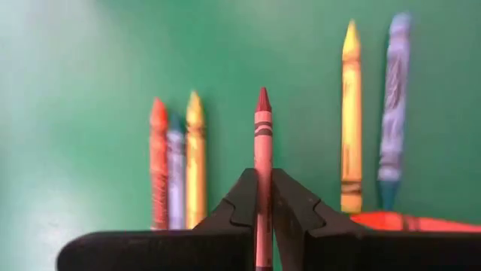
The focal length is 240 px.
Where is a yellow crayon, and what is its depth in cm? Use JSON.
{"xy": [351, 155], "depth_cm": 10.9}
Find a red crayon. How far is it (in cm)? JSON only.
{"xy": [263, 134], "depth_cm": 10.8}
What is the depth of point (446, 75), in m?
0.111
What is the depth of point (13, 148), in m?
0.176
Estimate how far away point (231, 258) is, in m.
0.036
